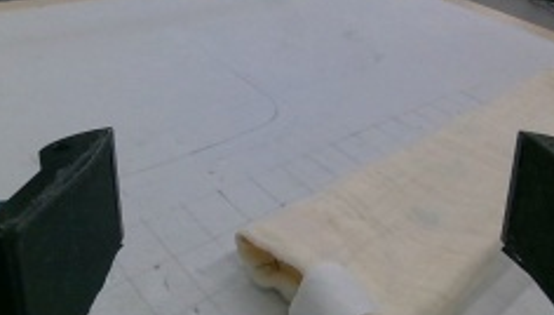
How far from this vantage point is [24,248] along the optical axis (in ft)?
0.21

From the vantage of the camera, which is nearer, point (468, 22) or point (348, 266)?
point (348, 266)

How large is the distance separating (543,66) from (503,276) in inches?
11.03

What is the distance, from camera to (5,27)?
363 millimetres

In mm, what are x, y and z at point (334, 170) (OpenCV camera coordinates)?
(30, 7, 272)

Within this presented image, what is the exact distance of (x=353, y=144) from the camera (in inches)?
11.65

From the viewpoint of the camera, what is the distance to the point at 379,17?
0.49m

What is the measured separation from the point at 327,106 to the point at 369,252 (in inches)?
5.56

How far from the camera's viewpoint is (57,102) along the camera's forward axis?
289mm

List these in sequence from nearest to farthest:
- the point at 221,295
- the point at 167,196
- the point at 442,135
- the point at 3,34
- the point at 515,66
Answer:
the point at 221,295, the point at 167,196, the point at 442,135, the point at 3,34, the point at 515,66

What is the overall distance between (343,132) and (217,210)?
105 mm

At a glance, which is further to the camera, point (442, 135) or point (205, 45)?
point (205, 45)

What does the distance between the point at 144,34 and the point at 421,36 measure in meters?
0.24

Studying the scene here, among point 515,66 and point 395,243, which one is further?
point 515,66

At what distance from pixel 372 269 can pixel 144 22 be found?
291mm

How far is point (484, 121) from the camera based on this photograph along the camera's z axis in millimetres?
303

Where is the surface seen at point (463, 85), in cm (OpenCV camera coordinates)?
(14.0, -5.4, 38.5)

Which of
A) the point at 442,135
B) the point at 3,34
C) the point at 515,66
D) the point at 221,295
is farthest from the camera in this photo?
the point at 515,66

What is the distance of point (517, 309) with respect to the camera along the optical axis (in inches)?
8.29

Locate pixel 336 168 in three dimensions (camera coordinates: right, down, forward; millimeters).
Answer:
(32, 5, 275)

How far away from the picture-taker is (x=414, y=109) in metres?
0.34

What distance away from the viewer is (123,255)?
205 mm

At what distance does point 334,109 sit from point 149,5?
8.20 inches
